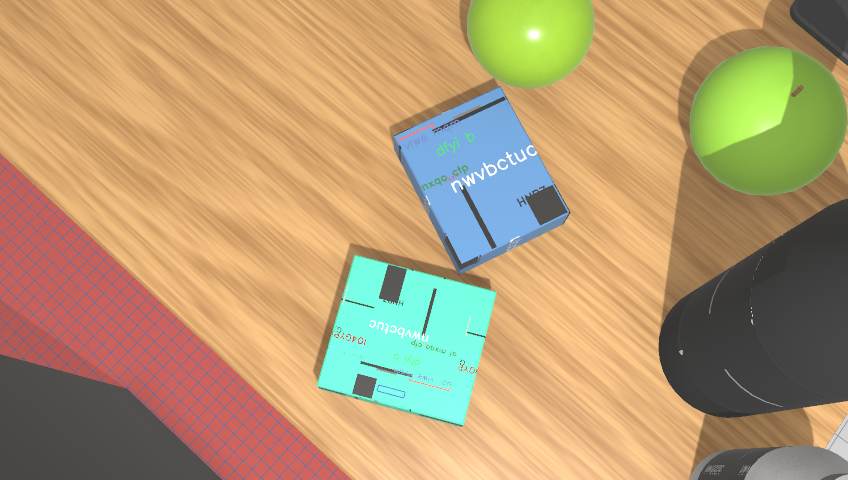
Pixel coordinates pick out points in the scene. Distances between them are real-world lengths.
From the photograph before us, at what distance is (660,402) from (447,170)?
0.179 m

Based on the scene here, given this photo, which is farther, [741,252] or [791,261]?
[741,252]

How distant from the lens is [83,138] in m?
0.557

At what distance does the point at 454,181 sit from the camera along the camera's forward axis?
1.722 ft

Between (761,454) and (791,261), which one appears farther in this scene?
(761,454)

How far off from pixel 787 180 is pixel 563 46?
5.59 inches

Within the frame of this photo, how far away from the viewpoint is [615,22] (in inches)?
22.80

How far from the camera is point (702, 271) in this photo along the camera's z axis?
541 millimetres

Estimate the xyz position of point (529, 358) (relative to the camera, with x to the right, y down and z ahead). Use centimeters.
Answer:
(6.0, 6.8, 52.8)

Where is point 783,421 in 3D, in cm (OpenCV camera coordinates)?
(20.3, 10.3, 52.1)

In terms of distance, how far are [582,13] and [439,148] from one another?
0.110 metres

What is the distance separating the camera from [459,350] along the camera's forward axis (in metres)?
0.501

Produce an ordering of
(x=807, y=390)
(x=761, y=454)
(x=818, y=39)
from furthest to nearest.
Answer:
(x=818, y=39)
(x=761, y=454)
(x=807, y=390)

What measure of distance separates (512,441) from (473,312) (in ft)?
0.254

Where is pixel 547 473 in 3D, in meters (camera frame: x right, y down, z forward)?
(0.069, 0.130, 0.513)

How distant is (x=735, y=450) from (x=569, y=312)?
116 mm

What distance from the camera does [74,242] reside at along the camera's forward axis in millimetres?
1466

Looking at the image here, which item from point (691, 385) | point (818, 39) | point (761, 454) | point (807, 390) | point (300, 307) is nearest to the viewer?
point (807, 390)

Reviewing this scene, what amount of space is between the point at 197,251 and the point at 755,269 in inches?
12.31

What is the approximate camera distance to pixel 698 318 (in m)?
0.457

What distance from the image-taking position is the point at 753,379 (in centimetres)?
41.2

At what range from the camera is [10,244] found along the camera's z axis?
146.4cm

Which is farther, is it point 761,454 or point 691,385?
point 691,385
